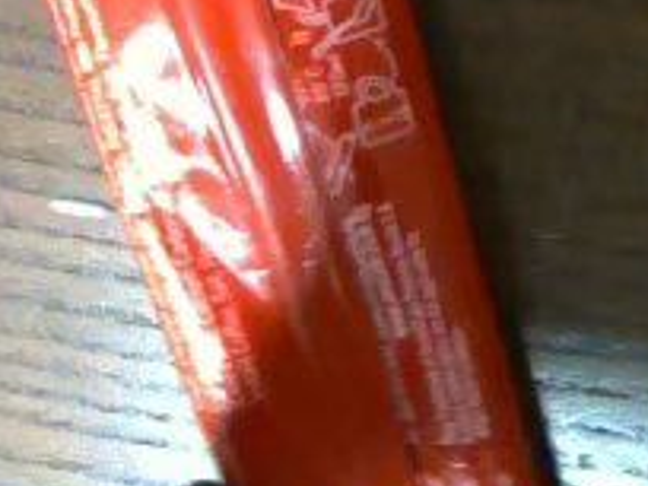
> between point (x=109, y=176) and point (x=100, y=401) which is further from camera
point (x=100, y=401)
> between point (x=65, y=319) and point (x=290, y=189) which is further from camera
point (x=65, y=319)
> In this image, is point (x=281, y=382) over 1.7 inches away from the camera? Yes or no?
yes
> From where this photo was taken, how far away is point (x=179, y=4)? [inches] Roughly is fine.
around 3 inches
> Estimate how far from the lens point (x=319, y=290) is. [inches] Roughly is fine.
around 3 inches
